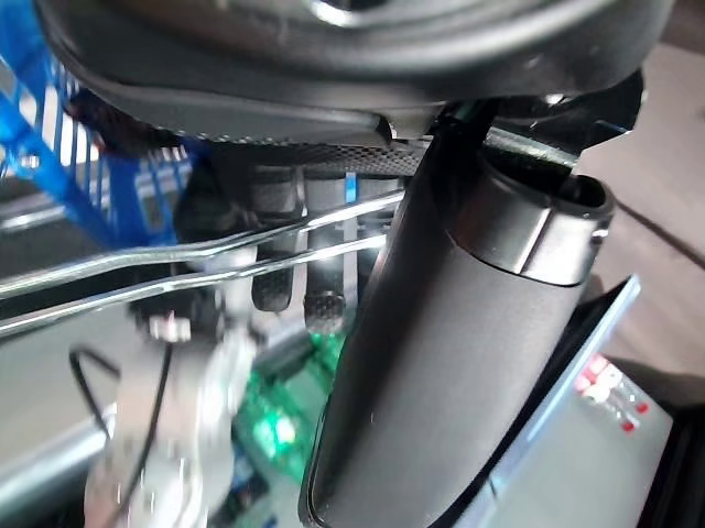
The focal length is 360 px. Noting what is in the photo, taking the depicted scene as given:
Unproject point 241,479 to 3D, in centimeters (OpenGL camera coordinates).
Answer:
(-21.3, -39.4, -63.5)

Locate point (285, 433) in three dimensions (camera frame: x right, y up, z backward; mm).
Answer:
(-123, -287, -582)

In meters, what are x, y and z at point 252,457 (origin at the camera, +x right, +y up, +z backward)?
(-0.200, -0.367, -0.657)

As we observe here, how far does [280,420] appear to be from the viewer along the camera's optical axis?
59.2 cm

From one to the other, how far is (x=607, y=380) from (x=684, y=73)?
838 mm

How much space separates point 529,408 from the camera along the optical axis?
0.707 metres

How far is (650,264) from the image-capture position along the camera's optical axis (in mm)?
1183

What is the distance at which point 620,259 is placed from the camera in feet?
4.045

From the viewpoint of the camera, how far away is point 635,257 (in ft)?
3.946

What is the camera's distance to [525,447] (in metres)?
0.648

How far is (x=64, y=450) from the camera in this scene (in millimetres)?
464

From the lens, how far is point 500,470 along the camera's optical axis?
606 millimetres

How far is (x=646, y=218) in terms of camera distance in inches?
44.52
